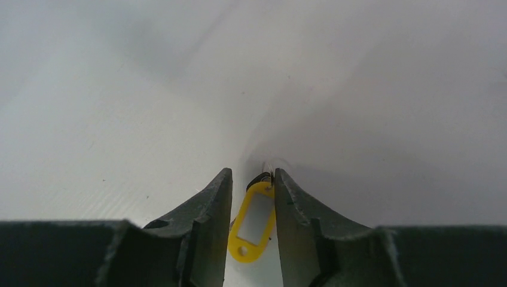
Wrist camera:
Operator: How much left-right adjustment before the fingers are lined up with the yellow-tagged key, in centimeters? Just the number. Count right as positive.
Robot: -0.2
